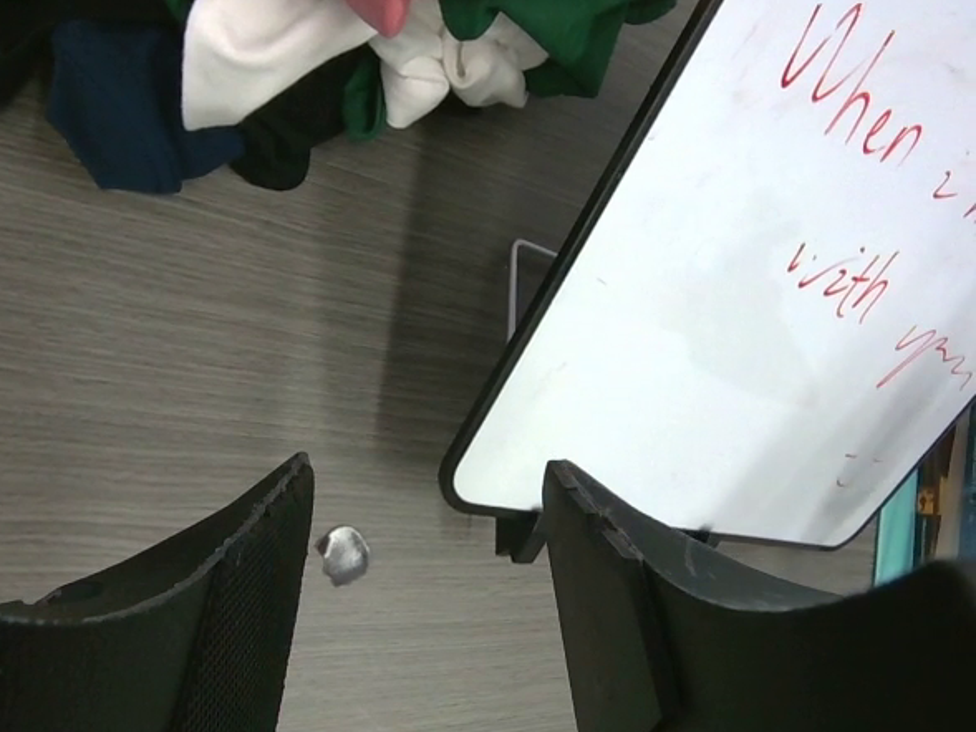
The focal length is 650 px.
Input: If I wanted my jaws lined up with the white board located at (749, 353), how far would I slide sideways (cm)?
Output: Something like 16 cm to the right.
